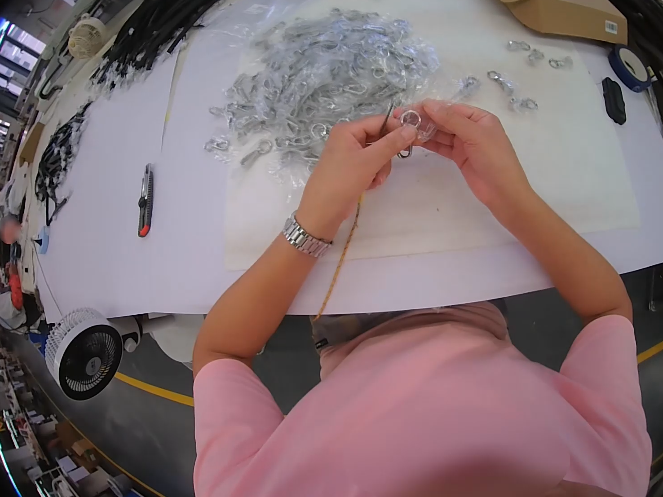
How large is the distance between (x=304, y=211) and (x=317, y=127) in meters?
0.155

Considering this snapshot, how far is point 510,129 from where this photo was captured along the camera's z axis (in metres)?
0.321

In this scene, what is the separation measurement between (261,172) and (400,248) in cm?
23.8

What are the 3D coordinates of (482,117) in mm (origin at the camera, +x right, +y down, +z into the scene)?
(162, -145, 243)

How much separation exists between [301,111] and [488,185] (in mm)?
274

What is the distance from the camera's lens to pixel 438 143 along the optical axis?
0.315 m

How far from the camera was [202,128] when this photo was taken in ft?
1.482

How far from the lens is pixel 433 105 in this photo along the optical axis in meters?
0.254

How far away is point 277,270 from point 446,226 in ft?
0.708

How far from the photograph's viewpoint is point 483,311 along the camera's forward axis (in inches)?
18.29

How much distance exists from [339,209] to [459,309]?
0.320 m

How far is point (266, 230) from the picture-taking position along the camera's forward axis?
0.390 meters

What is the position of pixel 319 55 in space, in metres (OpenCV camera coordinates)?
(-0.027, -0.281, 0.332)

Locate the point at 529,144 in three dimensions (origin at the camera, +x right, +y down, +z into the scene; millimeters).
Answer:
(292, -156, 311)

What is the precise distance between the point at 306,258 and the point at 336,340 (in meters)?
0.265

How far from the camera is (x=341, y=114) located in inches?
13.69

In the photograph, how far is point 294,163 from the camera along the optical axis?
37.4 cm

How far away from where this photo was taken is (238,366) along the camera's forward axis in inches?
12.39
